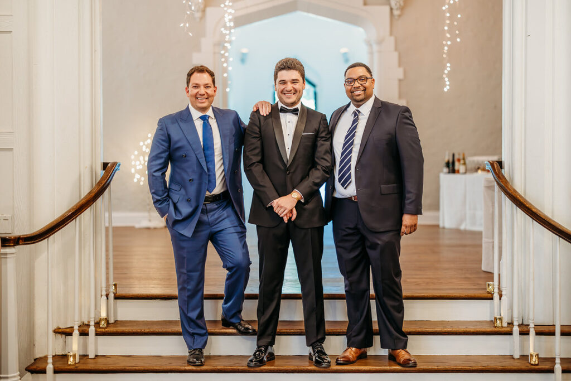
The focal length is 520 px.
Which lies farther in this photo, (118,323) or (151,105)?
(151,105)

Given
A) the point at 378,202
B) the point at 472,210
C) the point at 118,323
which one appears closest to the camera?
the point at 378,202

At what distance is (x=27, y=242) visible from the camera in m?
3.02

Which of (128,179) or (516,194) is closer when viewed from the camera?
(516,194)

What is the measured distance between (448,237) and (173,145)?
4.50m

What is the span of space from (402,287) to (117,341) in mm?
2017

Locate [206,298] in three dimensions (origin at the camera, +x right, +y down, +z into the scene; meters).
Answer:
(-0.54, 0.74, 3.59)

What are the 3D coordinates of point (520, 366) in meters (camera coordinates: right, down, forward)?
(1.41, 1.06, 3.15)

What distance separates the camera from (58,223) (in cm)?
317

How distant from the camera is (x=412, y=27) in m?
7.95

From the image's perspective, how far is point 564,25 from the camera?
3.41 metres

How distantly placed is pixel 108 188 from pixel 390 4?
5814 mm

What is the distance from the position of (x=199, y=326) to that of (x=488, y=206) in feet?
9.12

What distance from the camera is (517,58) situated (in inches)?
137

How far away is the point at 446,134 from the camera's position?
317 inches

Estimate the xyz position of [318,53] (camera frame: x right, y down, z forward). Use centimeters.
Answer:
(73, -303, 1156)

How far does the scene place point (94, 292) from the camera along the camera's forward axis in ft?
11.3

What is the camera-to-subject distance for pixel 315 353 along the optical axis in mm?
3092

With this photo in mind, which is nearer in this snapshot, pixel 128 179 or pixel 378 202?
pixel 378 202

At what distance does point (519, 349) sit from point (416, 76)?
545 cm

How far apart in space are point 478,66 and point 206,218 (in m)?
6.20

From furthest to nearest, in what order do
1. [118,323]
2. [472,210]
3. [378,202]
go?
[472,210] > [118,323] > [378,202]

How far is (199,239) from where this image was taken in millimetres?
3158
